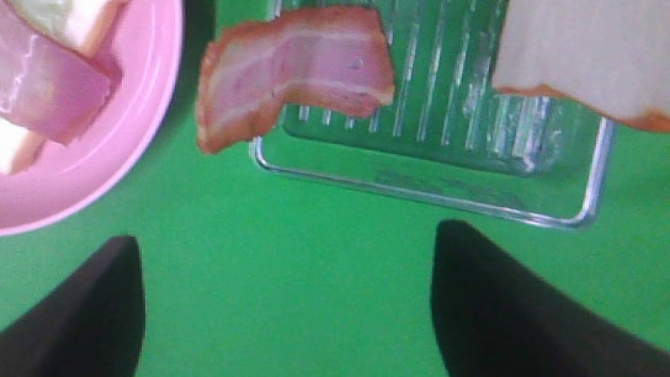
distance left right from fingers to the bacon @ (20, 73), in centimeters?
The left-right offset of the bacon @ (20, 73) with respect to the end effector is 10.8cm left.
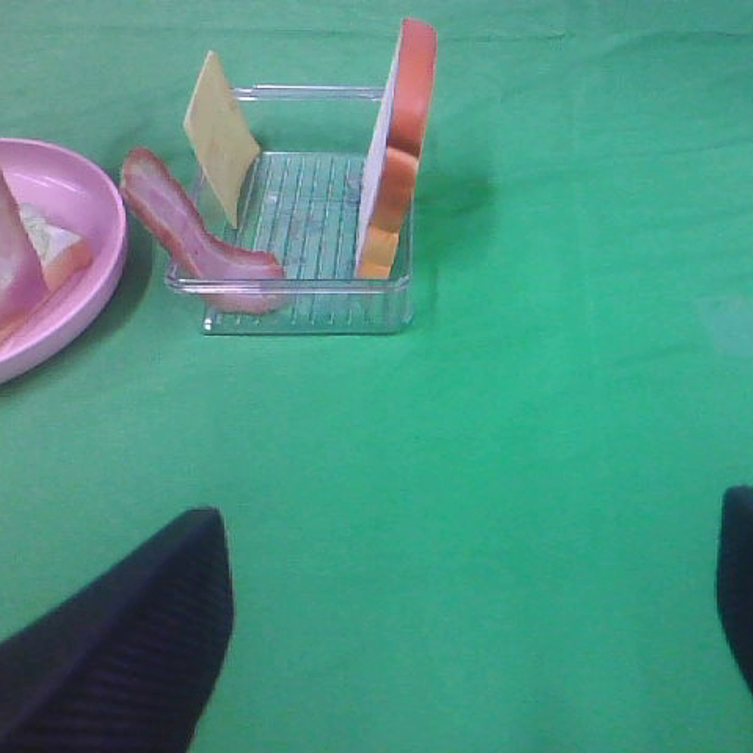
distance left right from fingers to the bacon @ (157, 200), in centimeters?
The left-right offset of the bacon @ (157, 200) with respect to the end effector is 15.8cm left.
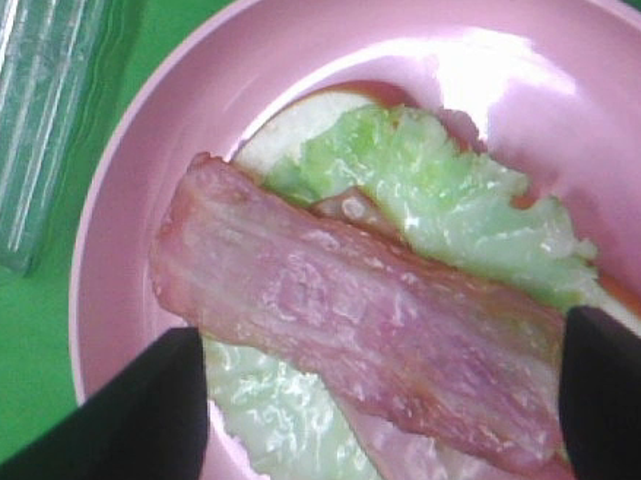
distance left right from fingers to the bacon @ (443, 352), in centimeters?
The left-right offset of the bacon @ (443, 352) with respect to the end effector is 2.0cm right.
